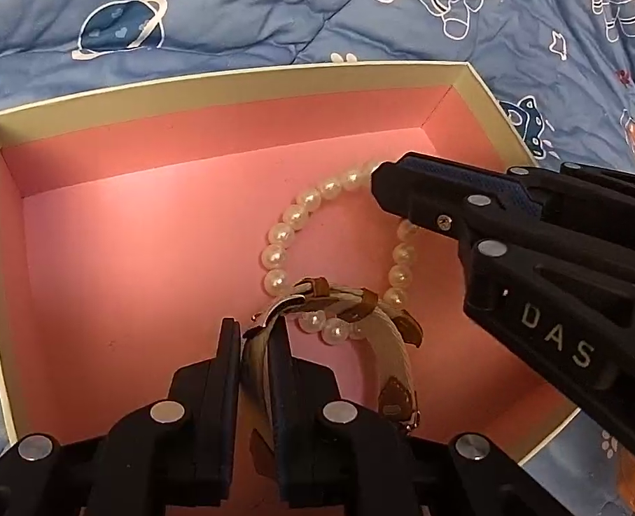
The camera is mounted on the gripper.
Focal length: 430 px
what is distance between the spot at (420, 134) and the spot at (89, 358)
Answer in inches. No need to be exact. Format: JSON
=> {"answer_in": 7}
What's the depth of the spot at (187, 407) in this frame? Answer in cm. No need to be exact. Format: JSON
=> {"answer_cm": 8}
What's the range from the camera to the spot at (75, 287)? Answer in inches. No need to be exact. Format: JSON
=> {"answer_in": 5}
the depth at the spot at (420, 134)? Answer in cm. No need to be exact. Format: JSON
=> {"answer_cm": 21}
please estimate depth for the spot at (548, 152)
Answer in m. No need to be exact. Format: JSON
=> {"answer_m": 0.25}
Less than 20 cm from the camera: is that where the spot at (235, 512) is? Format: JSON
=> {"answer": true}
